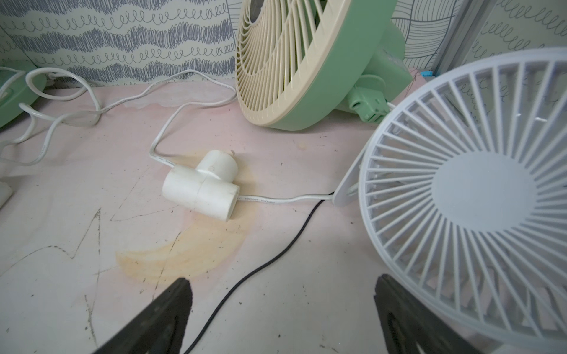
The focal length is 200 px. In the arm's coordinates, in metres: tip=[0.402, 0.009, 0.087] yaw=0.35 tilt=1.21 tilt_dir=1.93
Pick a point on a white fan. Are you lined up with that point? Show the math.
White fan: pixel (479, 190)
Spot straight below the gripper: (285, 316)
Gap right in the picture ≈ 0.099 m
Gap up in the picture ≈ 0.034 m
Picture right, in the arm's axes = (cos(yaw), sin(yaw)) = (cos(0.35), sin(0.35)) = (0.939, 0.343)
Picture up, in the arm's axes = (-sin(yaw), cos(yaw)) = (-0.343, 0.939)
Move = gap right * picture right + gap up * picture up = 0.099 * (0.939, 0.343) + 0.034 * (-0.343, 0.939) = (0.081, 0.066) m
Target = tip + move = (0.402, 0.009) + (0.081, 0.066) = (0.483, 0.075) m
Distance to move = sqrt(0.081^2 + 0.066^2) = 0.104 m
Lined up (within 0.02 m)? 0.104 >= 0.02, so no
